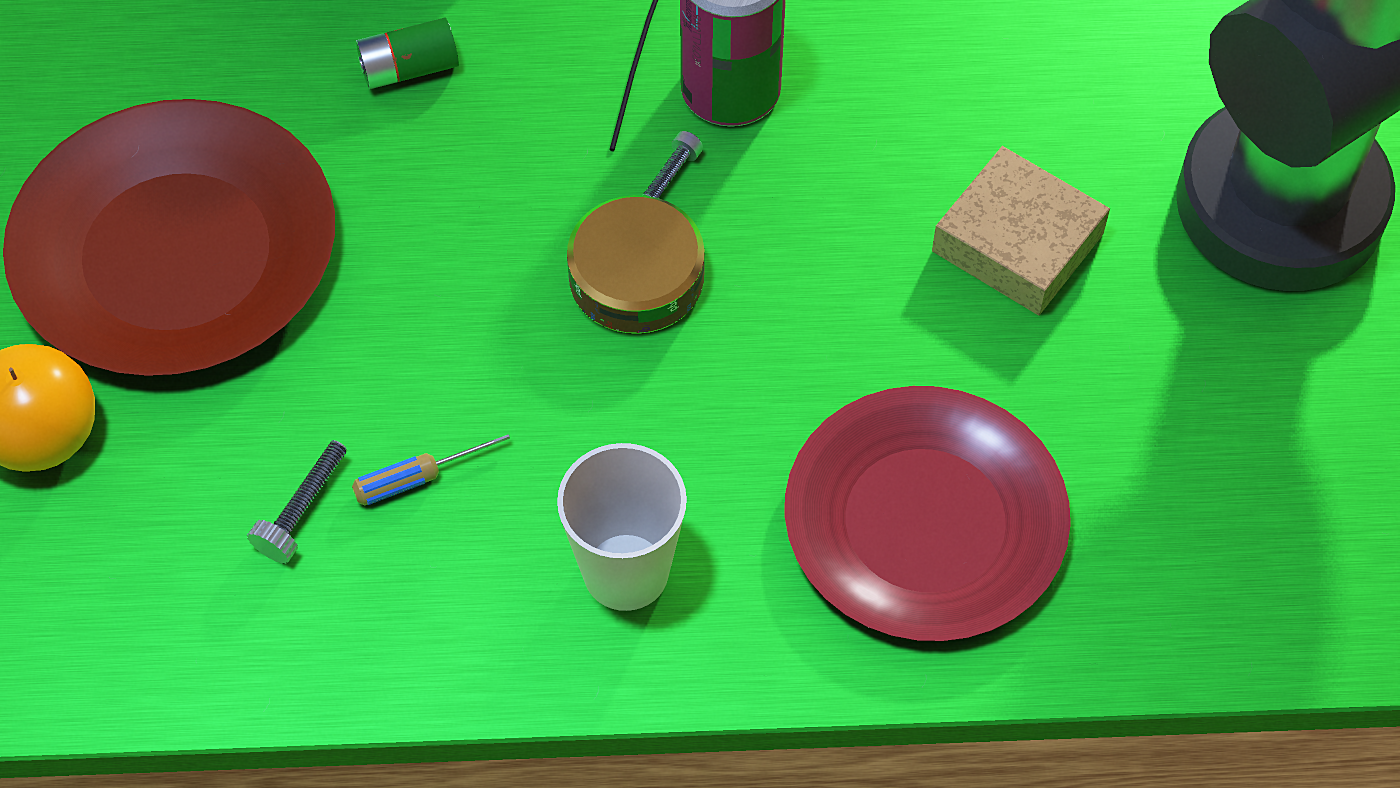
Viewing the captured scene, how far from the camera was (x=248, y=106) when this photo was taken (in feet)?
5.24

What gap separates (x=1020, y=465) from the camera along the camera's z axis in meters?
1.45

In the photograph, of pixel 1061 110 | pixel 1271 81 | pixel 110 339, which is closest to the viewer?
pixel 1271 81

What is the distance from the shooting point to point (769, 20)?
1.50 metres

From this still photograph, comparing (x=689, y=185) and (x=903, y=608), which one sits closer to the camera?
(x=903, y=608)

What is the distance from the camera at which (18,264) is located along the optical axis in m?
1.51

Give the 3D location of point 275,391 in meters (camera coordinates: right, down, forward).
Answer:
(-0.260, -0.002, 1.490)

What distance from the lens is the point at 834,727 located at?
1382 millimetres

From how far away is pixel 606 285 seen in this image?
1.49m

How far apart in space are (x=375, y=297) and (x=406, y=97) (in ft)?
0.51

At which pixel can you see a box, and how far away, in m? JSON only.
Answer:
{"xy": [1020, 230], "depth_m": 1.512}

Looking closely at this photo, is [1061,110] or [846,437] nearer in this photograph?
[846,437]

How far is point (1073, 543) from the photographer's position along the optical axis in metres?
1.44

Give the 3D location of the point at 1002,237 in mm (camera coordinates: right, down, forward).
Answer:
(188, -97, 1510)

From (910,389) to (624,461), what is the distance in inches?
7.85

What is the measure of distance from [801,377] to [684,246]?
4.27 inches

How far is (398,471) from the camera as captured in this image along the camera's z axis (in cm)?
144.3

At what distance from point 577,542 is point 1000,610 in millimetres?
253

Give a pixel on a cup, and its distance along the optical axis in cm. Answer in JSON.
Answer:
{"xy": [623, 519], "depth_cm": 142.4}
